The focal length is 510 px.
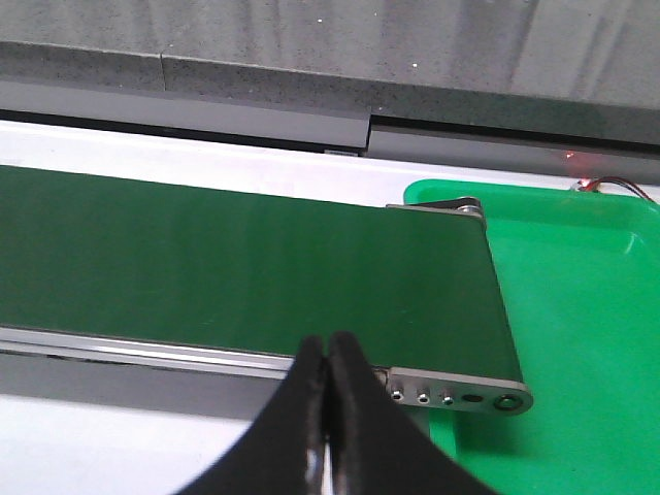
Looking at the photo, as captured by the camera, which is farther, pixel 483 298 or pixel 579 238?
pixel 579 238

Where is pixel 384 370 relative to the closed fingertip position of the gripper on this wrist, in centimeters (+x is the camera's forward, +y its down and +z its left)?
(16.6, 4.3, -2.9)

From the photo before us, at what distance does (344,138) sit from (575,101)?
0.783ft

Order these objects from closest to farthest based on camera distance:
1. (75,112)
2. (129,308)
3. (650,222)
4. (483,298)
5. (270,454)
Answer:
(270,454), (129,308), (483,298), (650,222), (75,112)

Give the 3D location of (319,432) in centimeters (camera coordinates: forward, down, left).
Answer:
(7.7, 3.0, 0.1)

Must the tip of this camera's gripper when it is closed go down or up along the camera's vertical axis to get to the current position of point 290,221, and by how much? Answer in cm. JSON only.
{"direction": "up", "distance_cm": 4.3}

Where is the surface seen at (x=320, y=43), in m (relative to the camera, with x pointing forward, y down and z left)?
(0.577, -0.217, 0.007)

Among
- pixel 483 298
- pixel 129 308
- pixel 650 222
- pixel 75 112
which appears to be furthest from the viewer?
pixel 75 112

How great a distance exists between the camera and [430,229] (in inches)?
14.96

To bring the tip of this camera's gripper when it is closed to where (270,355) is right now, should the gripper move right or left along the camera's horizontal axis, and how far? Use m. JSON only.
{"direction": "left", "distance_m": 0.034}

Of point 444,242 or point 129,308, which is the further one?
point 444,242

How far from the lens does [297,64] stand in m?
0.527

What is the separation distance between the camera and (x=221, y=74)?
0.521m

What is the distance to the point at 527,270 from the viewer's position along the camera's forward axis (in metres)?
0.454

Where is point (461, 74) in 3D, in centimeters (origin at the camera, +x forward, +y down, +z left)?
(54.2, -17.1, -14.3)

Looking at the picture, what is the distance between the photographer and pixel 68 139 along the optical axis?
556 mm

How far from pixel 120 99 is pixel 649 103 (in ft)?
1.831

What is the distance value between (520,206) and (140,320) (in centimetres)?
36.9

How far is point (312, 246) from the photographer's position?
35.6cm

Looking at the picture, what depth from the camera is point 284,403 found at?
8.3 centimetres

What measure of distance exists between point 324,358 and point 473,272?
268 millimetres

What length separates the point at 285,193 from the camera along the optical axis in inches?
20.26

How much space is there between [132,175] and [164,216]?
0.581 feet

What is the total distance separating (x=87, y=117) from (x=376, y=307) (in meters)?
0.441

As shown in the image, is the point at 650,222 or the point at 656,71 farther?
the point at 656,71

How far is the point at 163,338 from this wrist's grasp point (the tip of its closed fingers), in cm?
19.6

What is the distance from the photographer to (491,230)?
494mm
